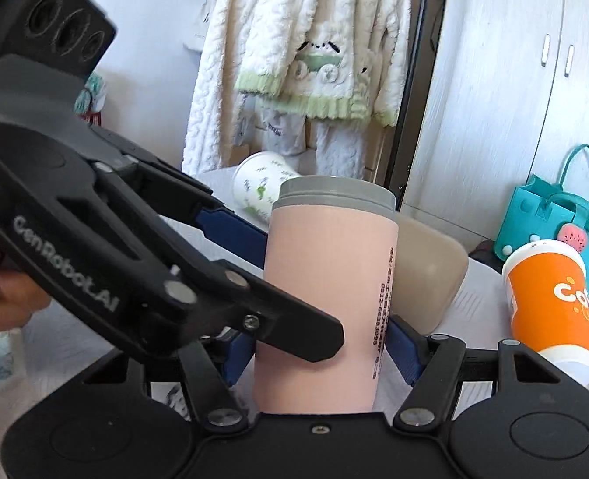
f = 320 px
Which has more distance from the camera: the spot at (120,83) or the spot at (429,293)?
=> the spot at (120,83)
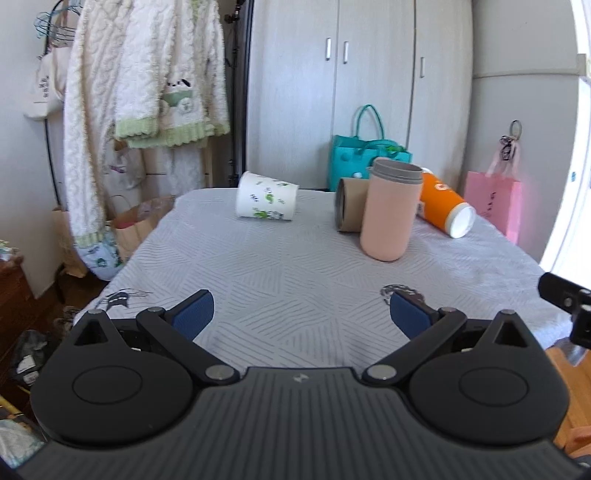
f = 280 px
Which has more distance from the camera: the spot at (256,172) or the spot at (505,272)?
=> the spot at (256,172)
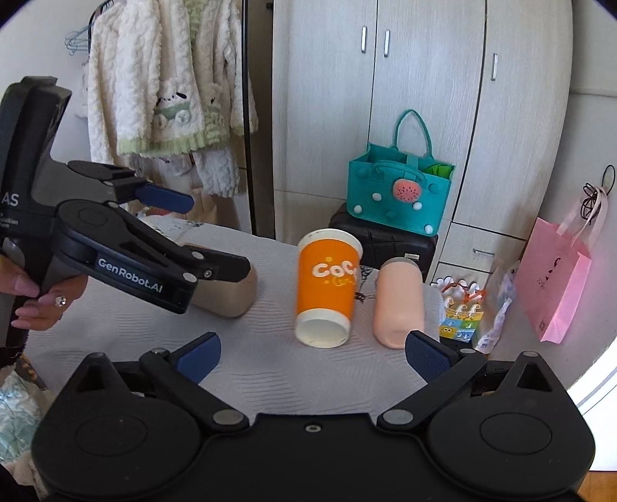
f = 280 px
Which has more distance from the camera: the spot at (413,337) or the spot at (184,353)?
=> the spot at (413,337)
